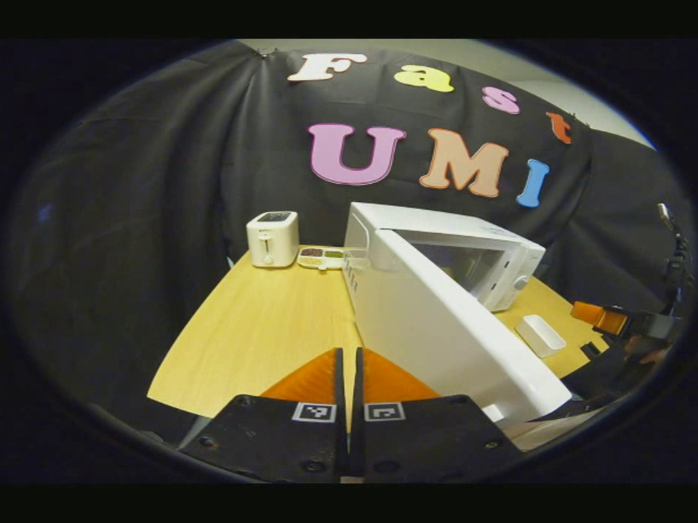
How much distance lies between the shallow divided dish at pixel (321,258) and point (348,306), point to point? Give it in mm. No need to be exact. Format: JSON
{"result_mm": 264}

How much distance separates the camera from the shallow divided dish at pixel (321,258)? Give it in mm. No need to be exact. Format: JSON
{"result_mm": 720}

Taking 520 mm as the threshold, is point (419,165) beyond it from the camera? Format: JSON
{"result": true}

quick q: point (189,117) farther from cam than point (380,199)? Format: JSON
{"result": false}

